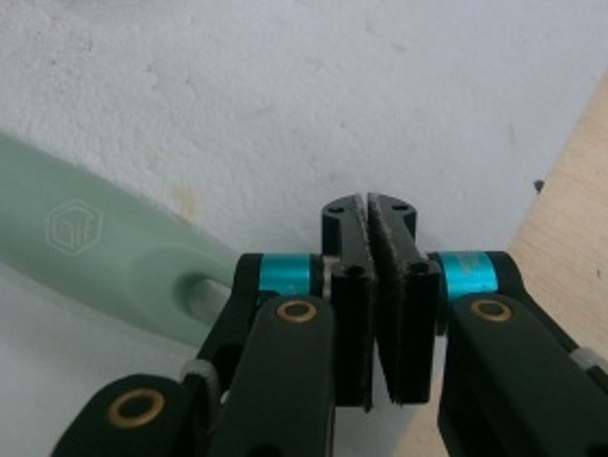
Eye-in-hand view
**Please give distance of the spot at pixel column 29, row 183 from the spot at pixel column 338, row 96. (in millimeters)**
81 mm.

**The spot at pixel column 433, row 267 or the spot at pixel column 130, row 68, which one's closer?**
The spot at pixel column 433, row 267.

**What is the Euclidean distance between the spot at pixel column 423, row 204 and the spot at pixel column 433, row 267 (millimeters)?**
46 mm.

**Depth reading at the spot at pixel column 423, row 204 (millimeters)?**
119 mm.

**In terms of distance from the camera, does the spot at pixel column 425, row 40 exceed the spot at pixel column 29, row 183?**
Yes.

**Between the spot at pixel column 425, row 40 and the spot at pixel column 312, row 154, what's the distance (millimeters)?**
51 mm.

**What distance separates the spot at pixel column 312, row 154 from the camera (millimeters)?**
124 mm.

